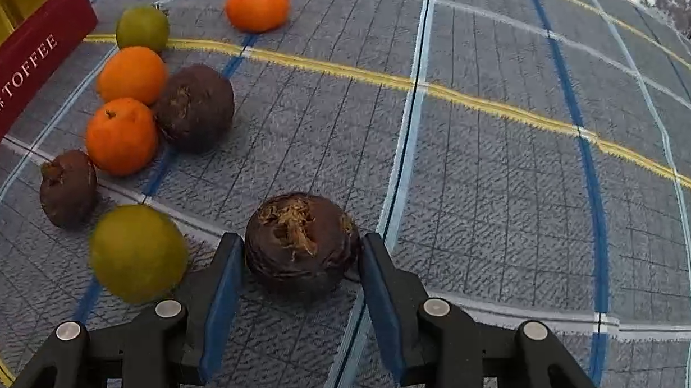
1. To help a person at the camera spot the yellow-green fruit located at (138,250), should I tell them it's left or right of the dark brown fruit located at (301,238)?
left
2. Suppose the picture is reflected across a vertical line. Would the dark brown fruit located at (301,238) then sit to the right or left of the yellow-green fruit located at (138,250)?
left
